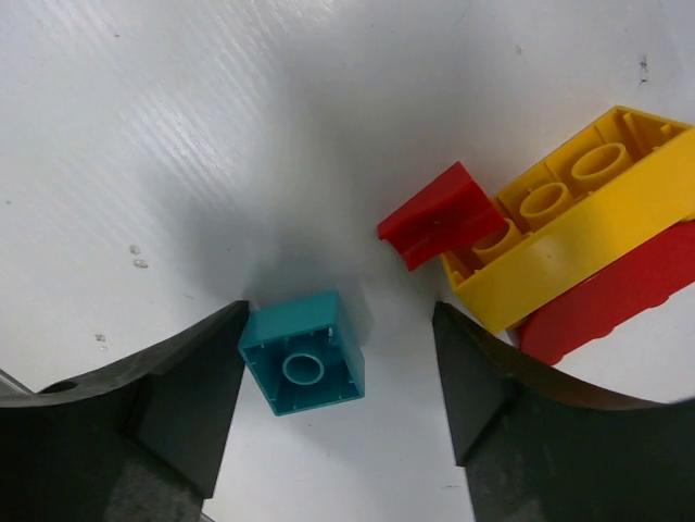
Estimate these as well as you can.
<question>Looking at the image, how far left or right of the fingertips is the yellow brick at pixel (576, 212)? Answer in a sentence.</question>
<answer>It comes to 2.2 inches right.</answer>
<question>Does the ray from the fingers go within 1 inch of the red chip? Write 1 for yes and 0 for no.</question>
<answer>0</answer>
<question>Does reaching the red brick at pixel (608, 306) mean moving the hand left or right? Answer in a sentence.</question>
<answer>Pretty sure it's right.</answer>
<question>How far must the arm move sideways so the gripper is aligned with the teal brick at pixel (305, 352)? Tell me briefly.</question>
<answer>About 0.4 inches left.</answer>
